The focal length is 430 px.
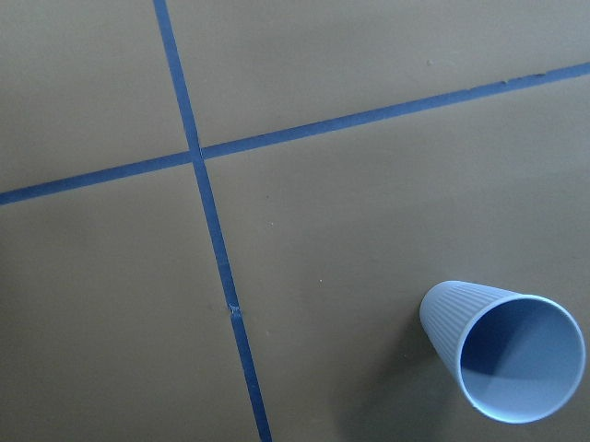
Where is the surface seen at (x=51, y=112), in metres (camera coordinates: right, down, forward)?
(-0.198, -0.090, 0.347)

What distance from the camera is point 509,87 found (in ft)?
1.191

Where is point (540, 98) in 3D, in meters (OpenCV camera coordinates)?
(0.209, -0.107, 0.365)

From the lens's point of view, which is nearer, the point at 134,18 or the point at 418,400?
the point at 134,18

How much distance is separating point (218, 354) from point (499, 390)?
0.219m

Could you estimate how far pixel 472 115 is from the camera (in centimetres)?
36.3

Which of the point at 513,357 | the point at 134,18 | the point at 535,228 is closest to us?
the point at 513,357

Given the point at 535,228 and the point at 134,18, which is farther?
the point at 535,228

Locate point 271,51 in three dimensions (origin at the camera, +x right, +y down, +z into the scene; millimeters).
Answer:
(-20, -142, 352)

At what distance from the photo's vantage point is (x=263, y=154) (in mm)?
356

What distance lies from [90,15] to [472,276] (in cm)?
38.4

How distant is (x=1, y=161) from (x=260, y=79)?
221 mm

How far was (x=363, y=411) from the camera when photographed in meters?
0.372

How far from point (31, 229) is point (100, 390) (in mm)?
146

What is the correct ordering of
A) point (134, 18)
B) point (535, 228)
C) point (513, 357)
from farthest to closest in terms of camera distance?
point (535, 228) > point (134, 18) > point (513, 357)

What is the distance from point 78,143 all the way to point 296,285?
0.701 ft

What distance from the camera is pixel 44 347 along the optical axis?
14.02 inches

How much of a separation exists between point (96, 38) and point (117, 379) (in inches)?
11.11

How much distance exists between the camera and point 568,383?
27.2 cm

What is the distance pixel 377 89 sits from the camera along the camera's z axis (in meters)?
0.358

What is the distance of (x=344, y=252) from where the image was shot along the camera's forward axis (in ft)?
1.194

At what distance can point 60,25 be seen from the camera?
34.3 cm

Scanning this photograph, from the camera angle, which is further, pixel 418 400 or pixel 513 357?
pixel 418 400
